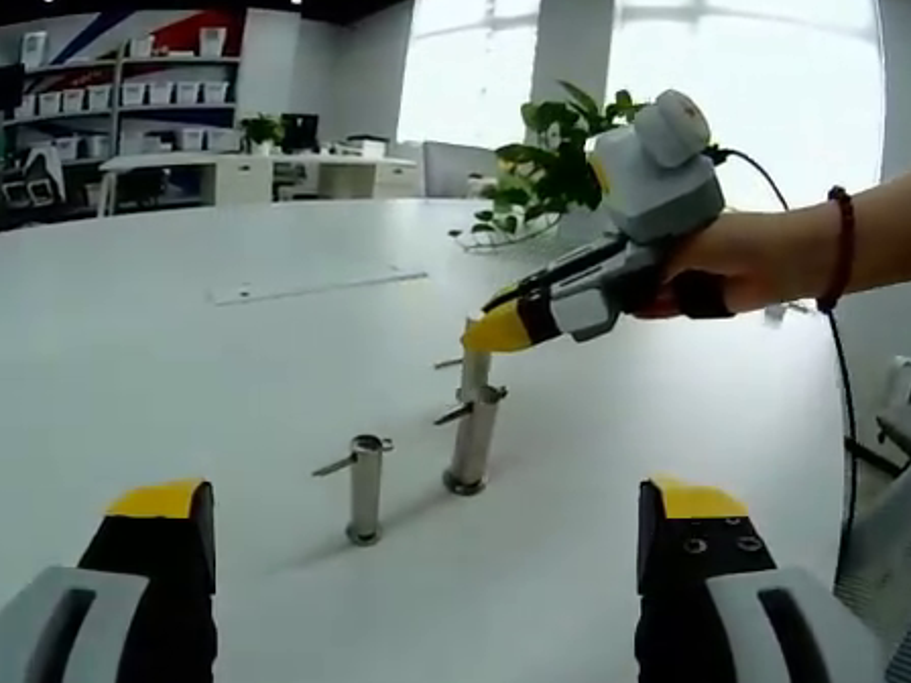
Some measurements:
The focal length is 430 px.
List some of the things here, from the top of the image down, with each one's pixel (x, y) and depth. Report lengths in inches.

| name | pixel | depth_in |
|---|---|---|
| white storage bin | [212, 41] | 166.0 |
| white storage bin | [214, 92] | 175.9 |
| white storage bin | [159, 92] | 158.1 |
| white storage bin | [133, 94] | 150.0 |
| white storage bin | [98, 96] | 140.5 |
| green potted plant | [263, 131] | 125.0 |
| black computer monitor | [299, 131] | 144.1 |
| white storage bin | [192, 139] | 175.7 |
| white storage bin | [216, 139] | 181.7 |
| white desk | [228, 179] | 107.5 |
| green potted plant | [541, 181] | 32.3 |
| silver metal cylinder | [365, 450] | 6.7 |
| silver metal cylinder | [466, 472] | 9.0 |

